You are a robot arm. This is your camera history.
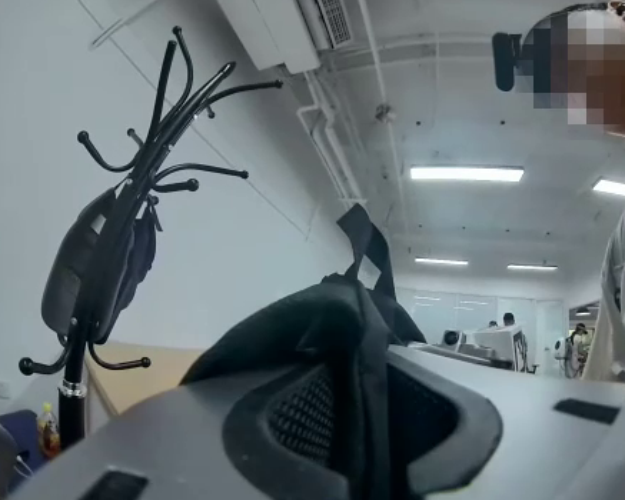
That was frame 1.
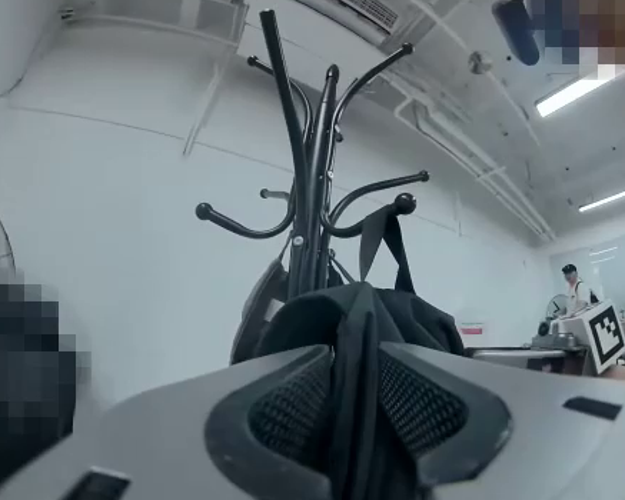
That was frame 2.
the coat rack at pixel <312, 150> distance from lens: 29 centimeters
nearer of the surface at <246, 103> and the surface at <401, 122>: the surface at <246, 103>
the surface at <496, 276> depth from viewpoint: 242 centimeters
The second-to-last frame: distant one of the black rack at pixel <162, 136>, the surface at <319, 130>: the surface at <319, 130>
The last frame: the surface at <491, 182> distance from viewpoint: 199 centimeters
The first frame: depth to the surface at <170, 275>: 138 centimeters
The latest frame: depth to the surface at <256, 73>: 143 centimeters
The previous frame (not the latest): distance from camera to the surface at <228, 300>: 185 centimeters
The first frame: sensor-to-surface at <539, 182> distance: 219 centimeters
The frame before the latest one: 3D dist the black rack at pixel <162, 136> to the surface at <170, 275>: 128 centimeters
